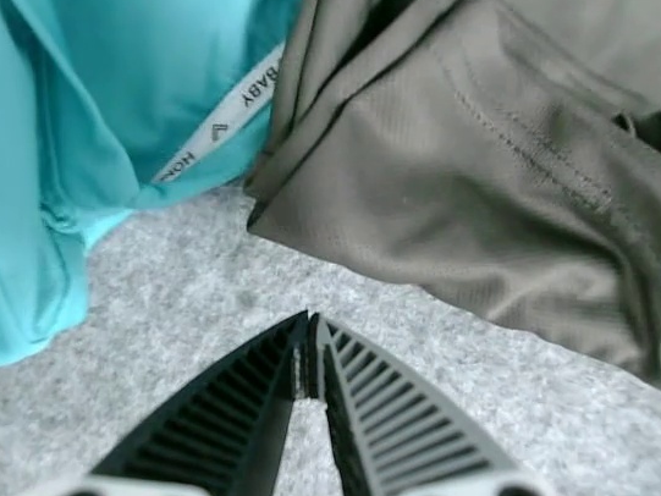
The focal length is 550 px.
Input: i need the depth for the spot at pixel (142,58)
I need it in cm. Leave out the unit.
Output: 15.1
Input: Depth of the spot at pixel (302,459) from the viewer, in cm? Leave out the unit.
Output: 17.1
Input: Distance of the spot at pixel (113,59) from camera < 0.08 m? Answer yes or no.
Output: No
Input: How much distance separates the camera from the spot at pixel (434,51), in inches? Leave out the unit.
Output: 5.6
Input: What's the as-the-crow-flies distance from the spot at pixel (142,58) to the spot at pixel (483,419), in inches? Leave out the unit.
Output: 5.7
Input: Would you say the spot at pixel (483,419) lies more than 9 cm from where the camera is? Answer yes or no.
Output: Yes
